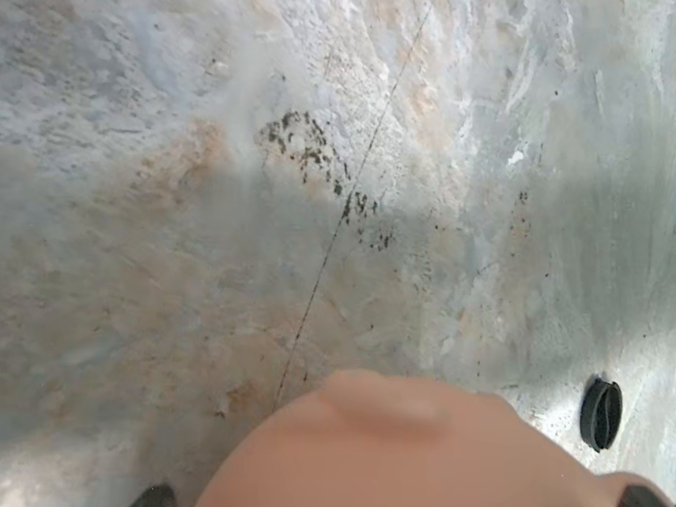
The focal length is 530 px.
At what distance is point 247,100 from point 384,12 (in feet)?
0.189

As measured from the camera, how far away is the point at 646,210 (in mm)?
306

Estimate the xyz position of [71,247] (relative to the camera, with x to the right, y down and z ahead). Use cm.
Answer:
(-5.7, -0.2, 12.3)

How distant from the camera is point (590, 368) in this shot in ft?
0.914

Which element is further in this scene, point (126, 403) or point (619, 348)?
point (619, 348)

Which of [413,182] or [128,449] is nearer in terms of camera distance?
[128,449]

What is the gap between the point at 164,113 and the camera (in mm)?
131

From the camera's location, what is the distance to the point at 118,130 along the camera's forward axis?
12.5cm

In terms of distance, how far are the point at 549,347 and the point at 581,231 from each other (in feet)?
0.189

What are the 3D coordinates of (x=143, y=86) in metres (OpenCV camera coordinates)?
(-0.045, -0.037, 0.127)

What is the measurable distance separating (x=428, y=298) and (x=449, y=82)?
0.246 feet

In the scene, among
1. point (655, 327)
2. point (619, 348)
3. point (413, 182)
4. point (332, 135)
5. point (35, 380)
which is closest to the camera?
point (35, 380)

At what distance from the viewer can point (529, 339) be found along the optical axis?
0.239m

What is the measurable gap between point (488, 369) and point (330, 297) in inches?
3.57

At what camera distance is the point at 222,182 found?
14.2 cm

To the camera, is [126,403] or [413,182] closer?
[126,403]

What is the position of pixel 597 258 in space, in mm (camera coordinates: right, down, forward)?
(139, 2, 272)

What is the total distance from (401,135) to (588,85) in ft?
0.439

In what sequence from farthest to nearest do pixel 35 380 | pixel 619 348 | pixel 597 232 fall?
pixel 619 348
pixel 597 232
pixel 35 380

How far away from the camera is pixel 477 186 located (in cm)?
20.5

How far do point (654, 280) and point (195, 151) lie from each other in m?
0.307

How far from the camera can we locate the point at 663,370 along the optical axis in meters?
0.348

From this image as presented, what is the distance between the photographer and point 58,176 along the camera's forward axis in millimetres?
120
